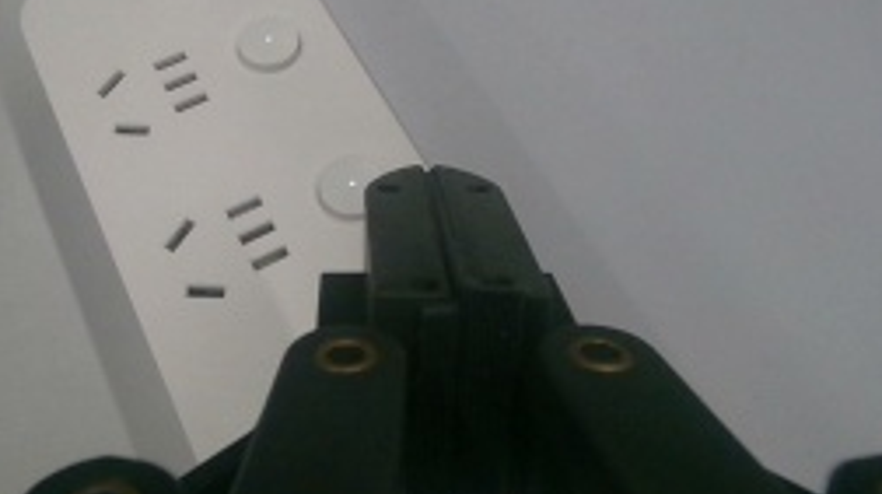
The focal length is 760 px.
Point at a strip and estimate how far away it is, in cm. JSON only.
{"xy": [183, 152], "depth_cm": 16.6}
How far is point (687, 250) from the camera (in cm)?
19.0
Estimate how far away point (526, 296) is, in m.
0.07
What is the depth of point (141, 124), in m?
0.17
